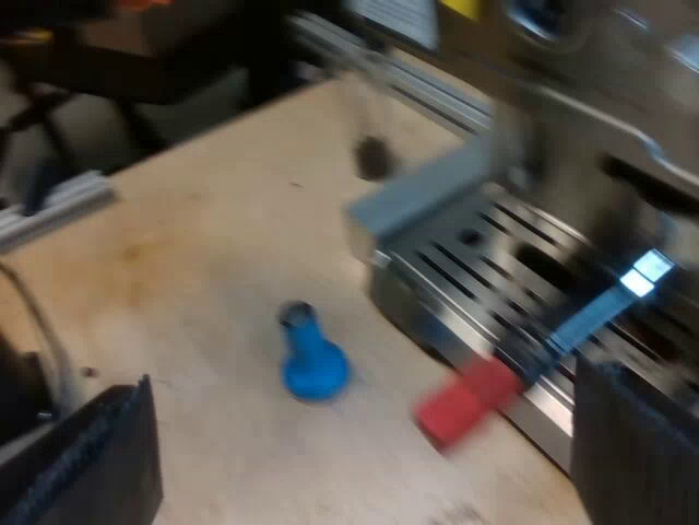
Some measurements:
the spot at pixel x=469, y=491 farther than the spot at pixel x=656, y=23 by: 186 mm.
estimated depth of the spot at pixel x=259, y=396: 492 mm.
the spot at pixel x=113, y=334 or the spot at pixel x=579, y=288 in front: The spot at pixel x=579, y=288.
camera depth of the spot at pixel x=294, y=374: 478 mm.
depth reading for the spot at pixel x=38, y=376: 523 mm.
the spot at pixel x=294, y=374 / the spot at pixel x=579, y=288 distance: 205 mm.
